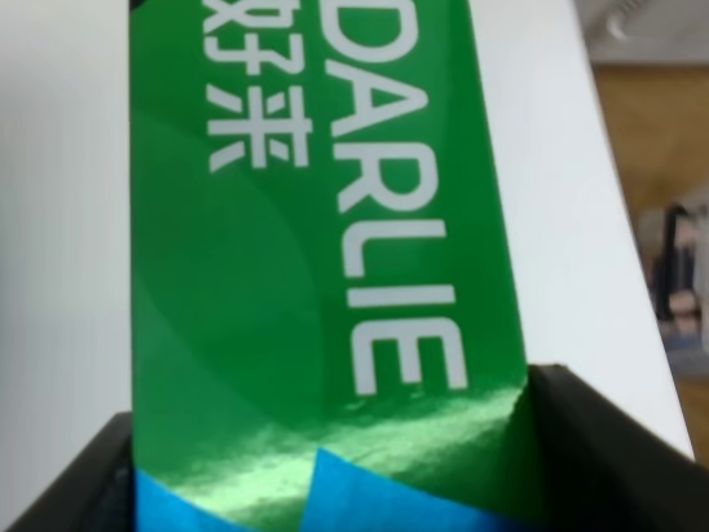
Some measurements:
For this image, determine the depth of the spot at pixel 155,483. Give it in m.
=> 0.094 m or so.
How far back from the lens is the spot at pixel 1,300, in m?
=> The spot at pixel 1,300 sits about 0.312 m away.
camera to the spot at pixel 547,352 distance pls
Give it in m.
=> Somewhere near 0.360 m.
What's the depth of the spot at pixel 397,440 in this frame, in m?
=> Roughly 0.100 m from the viewpoint.
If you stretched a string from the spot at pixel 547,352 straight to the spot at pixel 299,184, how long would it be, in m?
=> My estimate is 0.274 m.
